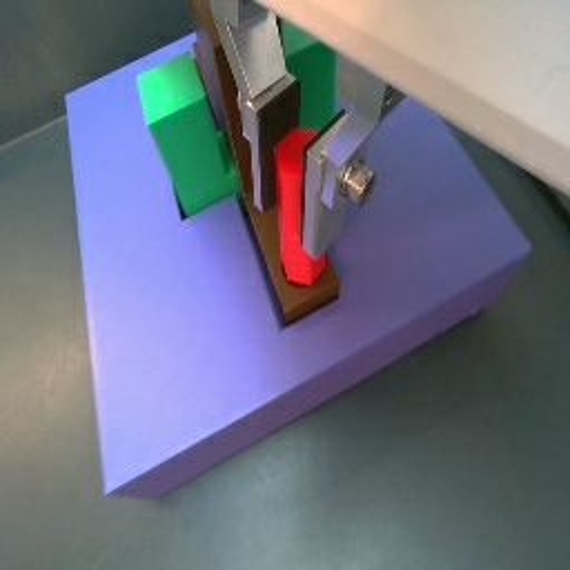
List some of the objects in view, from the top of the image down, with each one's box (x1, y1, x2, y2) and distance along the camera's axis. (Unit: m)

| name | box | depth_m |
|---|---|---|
| brown wooden block | [191, 0, 338, 325] | 0.170 |
| green block | [281, 20, 336, 129] | 0.173 |
| purple base block | [67, 38, 528, 499] | 0.177 |
| green block | [138, 53, 238, 216] | 0.165 |

